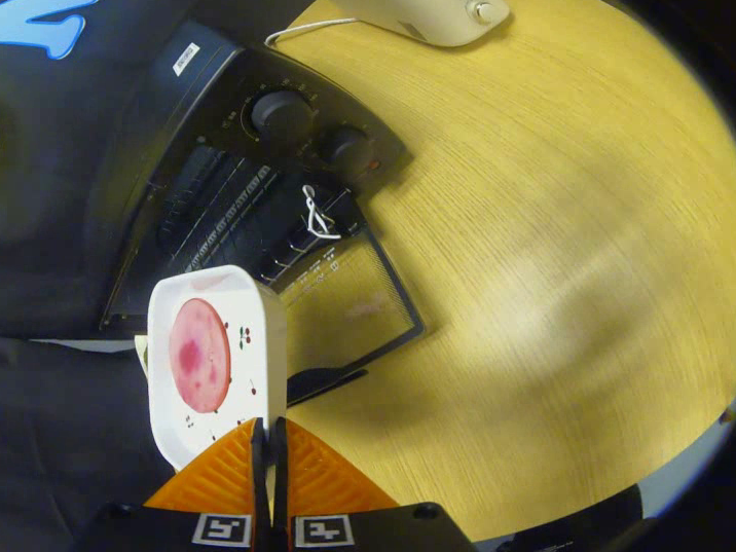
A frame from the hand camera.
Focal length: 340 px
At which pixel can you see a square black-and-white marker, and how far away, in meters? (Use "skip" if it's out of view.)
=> (220, 528), 0.051 meters
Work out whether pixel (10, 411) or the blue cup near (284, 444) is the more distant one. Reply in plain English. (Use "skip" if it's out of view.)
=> skip
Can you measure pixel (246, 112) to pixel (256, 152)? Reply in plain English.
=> Around 0.038 meters.
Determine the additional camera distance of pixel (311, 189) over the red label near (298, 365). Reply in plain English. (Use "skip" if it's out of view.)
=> skip
